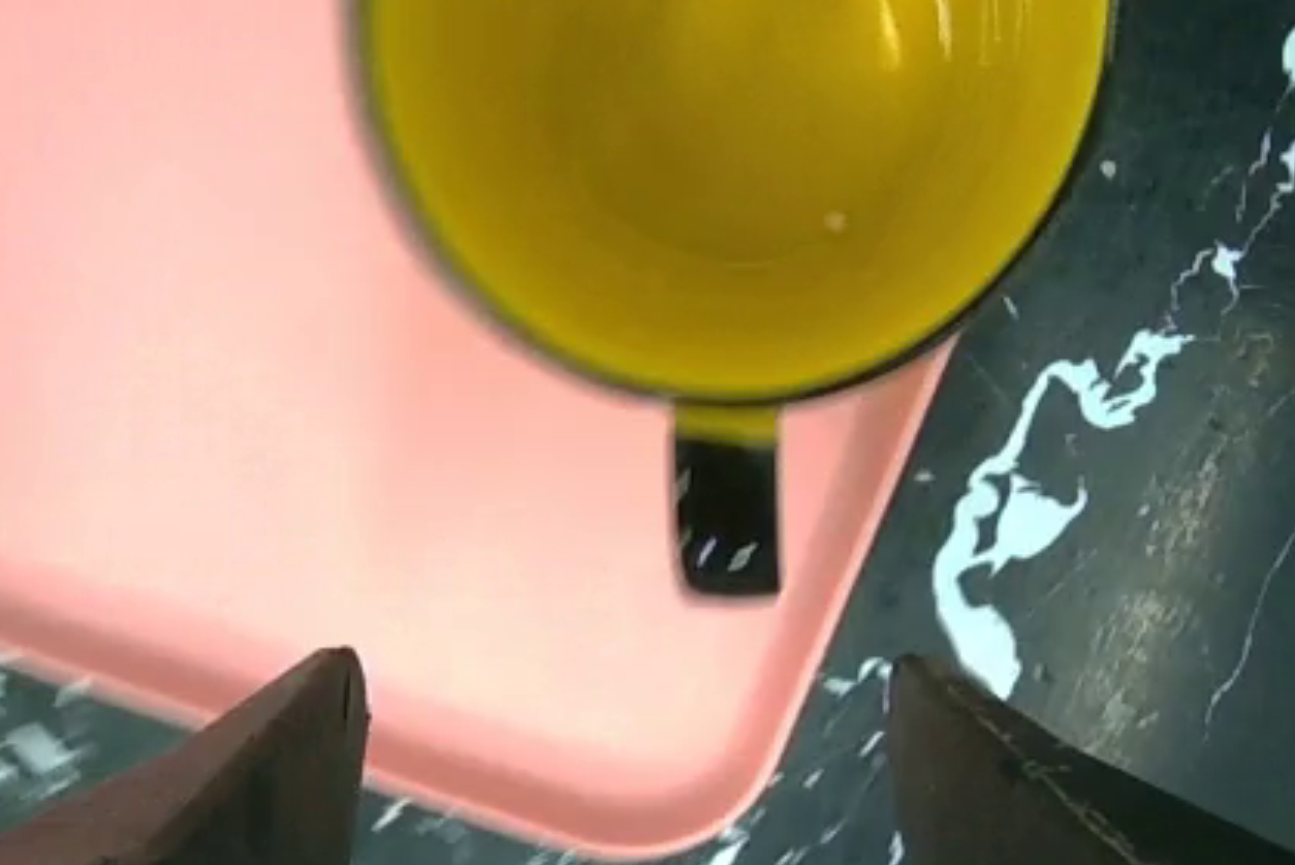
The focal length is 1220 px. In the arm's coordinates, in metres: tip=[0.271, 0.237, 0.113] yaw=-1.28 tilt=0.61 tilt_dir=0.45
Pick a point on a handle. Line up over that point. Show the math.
Handle: pixel (726, 448)
Spot straight below the gripper: (683, 487)
Error right in the picture ~ 0.012 m
Error up in the picture ~ 0.025 m
Picture right, in the arm's axes = (cos(yaw), sin(yaw)) = (cos(-1.28), sin(-1.28)) = (0.287, -0.958)
Picture up, in the arm's axes = (-sin(yaw), cos(yaw)) = (0.958, 0.287)
Move = error right * picture right + error up * picture up = 0.012 * (0.287, -0.958) + 0.025 * (0.958, 0.287) = (0.027, -0.004) m
New position = tip + move = (0.271, 0.237) + (0.027, -0.004) = (0.298, 0.233) m
Length of the move = sqrt(0.027**2 + (-0.004)**2) = 0.027 m
Lined up before moving (within 0.02 m)? 0.027 >= 0.02, so no
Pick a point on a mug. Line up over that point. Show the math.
Mug: pixel (732, 51)
Spot straight below the gripper: (683, 487)
Error right in the picture ~ 0.010 m
Error up in the picture ~ 0.081 m
Picture right, in the arm's axes = (cos(yaw), sin(yaw)) = (cos(-1.28), sin(-1.28)) = (0.287, -0.958)
Picture up, in the arm's axes = (-sin(yaw), cos(yaw)) = (0.958, 0.287)
Move = error right * picture right + error up * picture up = 0.010 * (0.287, -0.958) + 0.081 * (0.958, 0.287) = (0.080, 0.014) m
New position = tip + move = (0.271, 0.237) + (0.080, 0.014) = (0.351, 0.251) m
Length of the move = sqrt(0.080**2 + 0.014**2) = 0.081 m
Lined up before moving (within 0.02 m)? 0.081 >= 0.02, so no
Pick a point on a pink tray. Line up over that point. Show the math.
Pink tray: pixel (119, 401)
Spot straight below the gripper: (683, 487)
Error right in the picture ~ -0.115 m
Error up in the picture ~ 0.017 m
Picture right, in the arm's axes = (cos(yaw), sin(yaw)) = (cos(-1.28), sin(-1.28)) = (0.287, -0.958)
Picture up, in the arm's axes = (-sin(yaw), cos(yaw)) = (0.958, 0.287)
Move = error right * picture right + error up * picture up = -0.115 * (0.287, -0.958) + 0.017 * (0.958, 0.287) = (-0.017, 0.115) m
New position = tip + move = (0.271, 0.237) + (-0.017, 0.115) = (0.254, 0.352) m
Length of the move = sqrt((-0.017)**2 + 0.115**2) = 0.116 m
Lined up before moving (within 0.02 m)? 0.116 >= 0.02, so no
